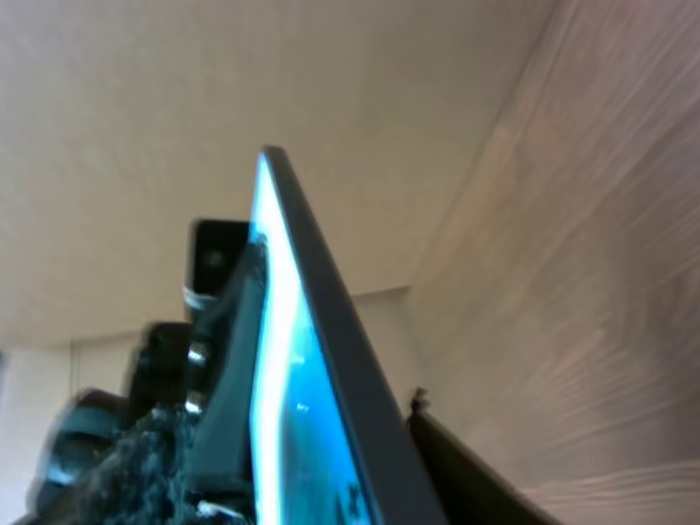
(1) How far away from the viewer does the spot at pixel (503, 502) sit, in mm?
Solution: 62
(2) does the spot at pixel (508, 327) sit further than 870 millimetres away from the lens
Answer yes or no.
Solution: no
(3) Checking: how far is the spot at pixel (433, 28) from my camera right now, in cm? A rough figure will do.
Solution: 44
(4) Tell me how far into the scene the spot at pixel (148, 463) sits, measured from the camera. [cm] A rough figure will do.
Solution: 7
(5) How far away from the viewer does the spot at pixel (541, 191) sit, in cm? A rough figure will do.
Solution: 53
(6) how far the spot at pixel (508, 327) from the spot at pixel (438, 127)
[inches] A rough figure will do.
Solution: 11
